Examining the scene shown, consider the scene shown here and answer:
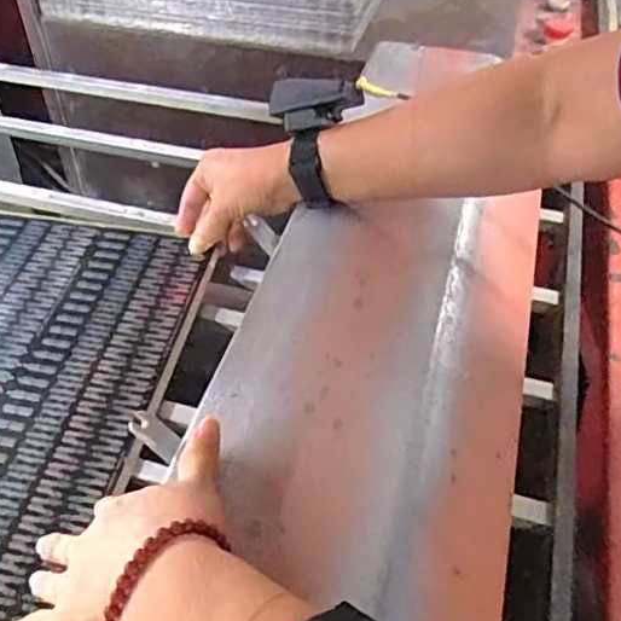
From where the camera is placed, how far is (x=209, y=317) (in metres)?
0.548

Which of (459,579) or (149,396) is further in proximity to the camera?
(149,396)

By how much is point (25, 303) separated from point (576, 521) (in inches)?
17.18

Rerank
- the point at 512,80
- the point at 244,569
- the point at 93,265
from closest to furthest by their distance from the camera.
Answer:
the point at 244,569 < the point at 512,80 < the point at 93,265

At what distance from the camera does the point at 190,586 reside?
25.9 centimetres

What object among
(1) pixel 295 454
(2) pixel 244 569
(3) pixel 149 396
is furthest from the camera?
(3) pixel 149 396

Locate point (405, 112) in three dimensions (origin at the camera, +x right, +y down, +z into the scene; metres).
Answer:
(0.067, -0.141, 0.489)

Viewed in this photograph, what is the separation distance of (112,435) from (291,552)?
16.9 cm

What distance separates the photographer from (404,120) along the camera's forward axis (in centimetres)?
48.6

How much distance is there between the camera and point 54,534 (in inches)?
15.96

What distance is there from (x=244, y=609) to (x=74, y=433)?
0.257 metres

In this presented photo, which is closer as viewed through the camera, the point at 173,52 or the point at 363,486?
the point at 363,486

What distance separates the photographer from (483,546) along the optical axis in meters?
0.387

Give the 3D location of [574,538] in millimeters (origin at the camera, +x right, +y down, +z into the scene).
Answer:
(160, 139, 426)

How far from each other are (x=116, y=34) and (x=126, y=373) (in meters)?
0.611

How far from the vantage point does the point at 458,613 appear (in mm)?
358

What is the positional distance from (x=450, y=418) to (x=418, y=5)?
72.7 centimetres

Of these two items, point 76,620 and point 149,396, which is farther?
point 149,396

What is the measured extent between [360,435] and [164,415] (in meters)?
0.155

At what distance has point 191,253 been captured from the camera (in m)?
0.583

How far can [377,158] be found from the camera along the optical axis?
484mm

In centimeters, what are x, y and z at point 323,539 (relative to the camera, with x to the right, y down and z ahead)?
(0.6, 12.2, 36.1)

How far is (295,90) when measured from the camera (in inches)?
20.07
